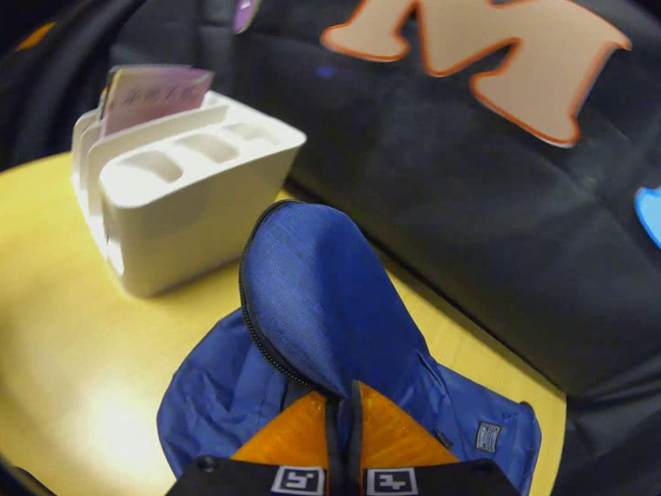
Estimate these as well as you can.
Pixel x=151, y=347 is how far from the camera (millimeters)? about 274 millimeters
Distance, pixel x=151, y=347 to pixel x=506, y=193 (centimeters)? about 53.9 centimeters
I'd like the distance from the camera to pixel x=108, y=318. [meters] about 0.280 meters
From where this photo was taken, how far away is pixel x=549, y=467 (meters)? about 0.241 meters
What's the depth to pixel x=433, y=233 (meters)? about 0.501 meters
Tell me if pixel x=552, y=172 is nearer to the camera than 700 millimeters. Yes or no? yes
